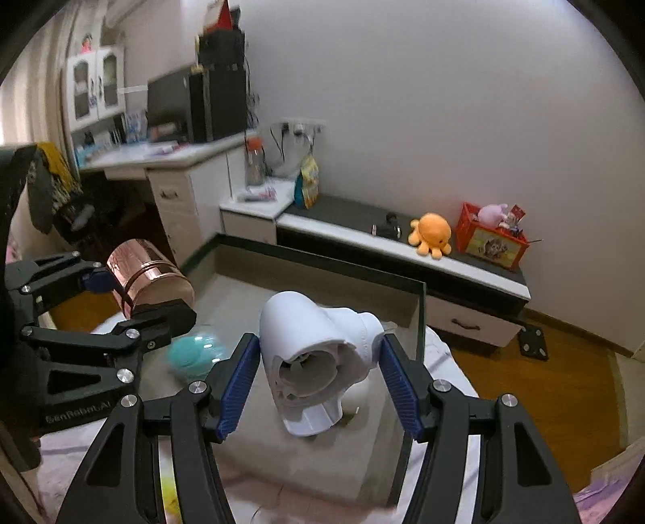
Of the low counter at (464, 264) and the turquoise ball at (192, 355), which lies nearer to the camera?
Looking at the low counter at (464, 264) and the turquoise ball at (192, 355), what sits nearer the lens is the turquoise ball.

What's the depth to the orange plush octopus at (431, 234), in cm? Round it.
The distance between the lens and the orange plush octopus at (431, 234) is 88 cm.

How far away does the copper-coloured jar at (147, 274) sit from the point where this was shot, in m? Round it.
The z-distance from the camera to the copper-coloured jar at (147, 274) is 0.11 m.

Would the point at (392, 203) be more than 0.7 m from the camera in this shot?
yes

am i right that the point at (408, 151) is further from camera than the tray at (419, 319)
yes

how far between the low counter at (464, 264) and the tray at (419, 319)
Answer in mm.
Measured point to point, the low counter at (464, 264) and the tray at (419, 319) are 818 mm apart.

